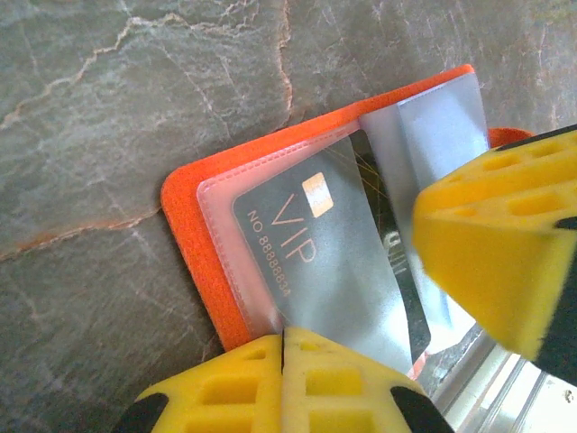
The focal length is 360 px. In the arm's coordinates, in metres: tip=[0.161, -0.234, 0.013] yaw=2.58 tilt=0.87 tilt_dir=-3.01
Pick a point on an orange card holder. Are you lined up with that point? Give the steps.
Orange card holder: pixel (191, 244)
Spot straight below the gripper: (274, 344)
Error right in the picture ≈ -0.026 m
Error up in the picture ≈ 0.028 m
Picture right, in the arm's axes = (cos(yaw), sin(yaw)) = (cos(2.58), sin(2.58)) = (-0.846, 0.533)
Picture up, in the arm's axes = (-sin(yaw), cos(yaw)) = (-0.533, -0.846)
Move = error right × picture right + error up × picture up = -0.026 × (-0.846, 0.533) + 0.028 × (-0.533, -0.846) = (0.007, -0.038) m
Goal = tip + move = (0.161, -0.234) + (0.007, -0.038) = (0.168, -0.272) m
Length of the move = √(0.007² + (-0.038)²) = 0.039 m
Lined up (within 0.02 m)? 0.039 ≥ 0.02, so no
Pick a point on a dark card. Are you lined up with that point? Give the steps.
Dark card: pixel (325, 262)
Spot straight below the gripper: (274, 344)
Error right in the picture ≈ 0.012 m
Error up in the picture ≈ 0.022 m
Picture right, in the arm's axes = (cos(yaw), sin(yaw)) = (cos(2.58), sin(2.58)) = (-0.846, 0.533)
Picture up, in the arm's axes = (-sin(yaw), cos(yaw)) = (-0.533, -0.846)
Move = error right × picture right + error up × picture up = 0.012 × (-0.846, 0.533) + 0.022 × (-0.533, -0.846) = (-0.022, -0.012) m
Goal = tip + move = (0.161, -0.234) + (-0.022, -0.012) = (0.139, -0.246) m
Length of the move = √((-0.022)² + (-0.012)²) = 0.025 m
Lined up (within 0.02 m)? 0.025 ≥ 0.02, so no
